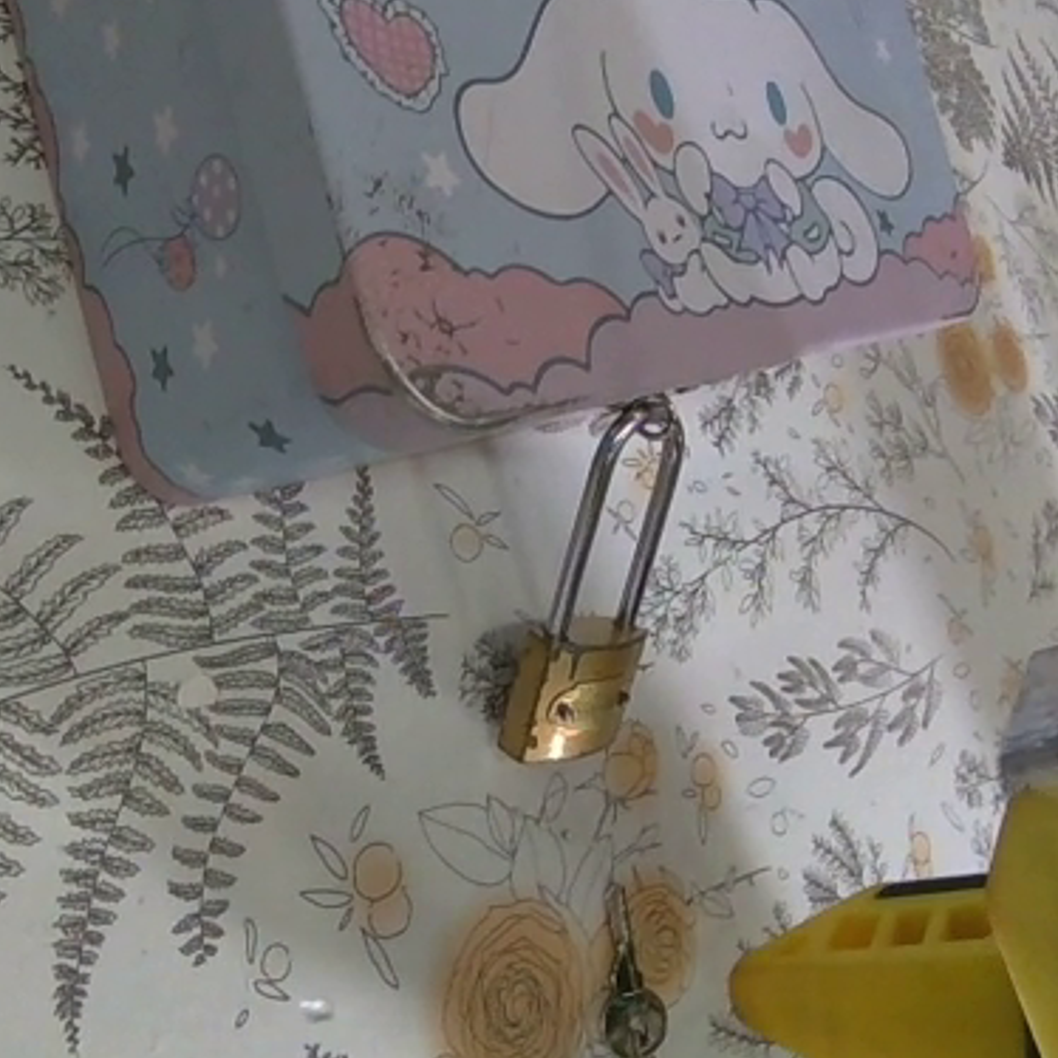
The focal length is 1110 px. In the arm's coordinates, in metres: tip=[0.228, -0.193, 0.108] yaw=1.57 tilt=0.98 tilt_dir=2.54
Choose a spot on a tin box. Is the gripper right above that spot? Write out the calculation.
Tin box: at (465, 86)
Going straight down, the gripper lands at: (29, 834)
Gap right in the image ≈ 0.020 m
Gap up in the image ≈ 0.094 m
Image right, in the arm's axes = (cos(yaw), sin(yaw)) = (cos(1.57), sin(1.57)) = (0.001, 1.000)
Image up, in the arm's axes = (-sin(yaw), cos(yaw)) = (-1.000, 0.001)
Move = gap right × image right + gap up × image up = 0.020 × (0.001, 1.000) + 0.094 × (-1.000, 0.001) = (-0.094, 0.020) m
New position = tip + move = (0.228, -0.193) + (-0.094, 0.020) = (0.134, -0.173) m
Length of the move = √((-0.094)² + 0.020²) = 0.096 m
Lined up (within 0.02 m)? 0.096 ≥ 0.02, so no
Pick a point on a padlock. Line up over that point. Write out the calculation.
Padlock: at (570, 694)
Going straight down, the gripper lands at: (29, 834)
Gap right in the image ≈ 0.097 m
Gap up in the image ≈ 0.023 m
Image right, in the arm's axes = (cos(yaw), sin(yaw)) = (cos(1.57), sin(1.57)) = (0.001, 1.000)
Image up, in the arm's axes = (-sin(yaw), cos(yaw)) = (-1.000, 0.001)
Move = gap right × image right + gap up × image up = 0.097 × (0.001, 1.000) + 0.023 × (-1.000, 0.001) = (-0.023, 0.097) m
New position = tip + move = (0.228, -0.193) + (-0.023, 0.097) = (0.205, -0.096) m
Length of the move = √((-0.023)² + 0.097²) = 0.100 m
Lined up already (within 0.02 m)? 0.100 ≥ 0.02, so no
